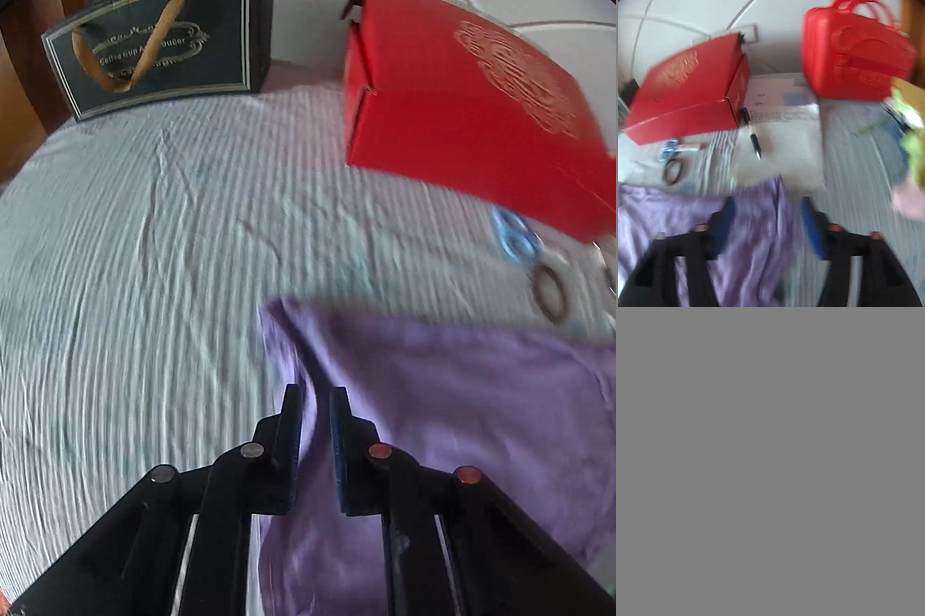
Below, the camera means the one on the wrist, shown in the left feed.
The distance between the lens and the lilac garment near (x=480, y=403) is 173 mm.
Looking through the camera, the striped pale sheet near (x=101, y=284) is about 187 mm away.
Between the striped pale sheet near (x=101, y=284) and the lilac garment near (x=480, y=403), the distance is 296 mm.
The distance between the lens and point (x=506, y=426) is 167 mm.
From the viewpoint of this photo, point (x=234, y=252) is 202 mm away.
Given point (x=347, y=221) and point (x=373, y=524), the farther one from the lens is point (x=347, y=221).
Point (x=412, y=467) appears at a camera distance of 66 mm.
